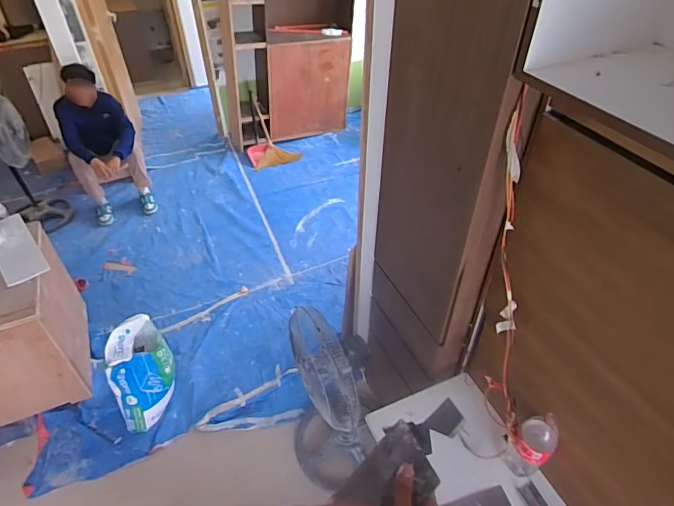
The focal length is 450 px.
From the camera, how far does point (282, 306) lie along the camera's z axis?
2.744 m

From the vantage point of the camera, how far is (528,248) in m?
1.143

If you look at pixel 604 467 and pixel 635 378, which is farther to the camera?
pixel 604 467

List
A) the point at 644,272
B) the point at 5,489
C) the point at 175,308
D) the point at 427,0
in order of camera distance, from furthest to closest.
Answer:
the point at 175,308
the point at 5,489
the point at 427,0
the point at 644,272

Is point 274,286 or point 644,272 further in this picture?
point 274,286

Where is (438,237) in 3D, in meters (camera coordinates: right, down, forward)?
(0.306, -0.047, 1.363)

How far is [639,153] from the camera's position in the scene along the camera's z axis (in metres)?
0.796

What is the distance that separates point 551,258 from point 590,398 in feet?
1.130

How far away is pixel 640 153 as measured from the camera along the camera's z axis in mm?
799

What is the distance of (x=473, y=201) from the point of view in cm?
114.2

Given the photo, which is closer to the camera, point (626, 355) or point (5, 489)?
point (626, 355)

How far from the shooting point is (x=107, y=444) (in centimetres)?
210.2

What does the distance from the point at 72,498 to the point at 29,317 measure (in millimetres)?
825

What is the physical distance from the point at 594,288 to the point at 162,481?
192.4cm

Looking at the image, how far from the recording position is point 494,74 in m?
0.937

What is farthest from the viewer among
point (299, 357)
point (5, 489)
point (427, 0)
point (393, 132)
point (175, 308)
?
point (175, 308)

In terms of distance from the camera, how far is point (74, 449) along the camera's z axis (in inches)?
81.40

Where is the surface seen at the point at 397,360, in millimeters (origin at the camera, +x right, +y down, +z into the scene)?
(256, 454, 1914)

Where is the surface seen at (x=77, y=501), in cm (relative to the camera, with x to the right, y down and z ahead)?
(-112.0, 107.3, 195.8)

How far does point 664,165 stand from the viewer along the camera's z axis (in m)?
0.758

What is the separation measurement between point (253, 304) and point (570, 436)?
1.976 meters

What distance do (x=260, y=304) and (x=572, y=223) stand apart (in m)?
2.054

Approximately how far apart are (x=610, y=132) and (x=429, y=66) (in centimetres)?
49.2
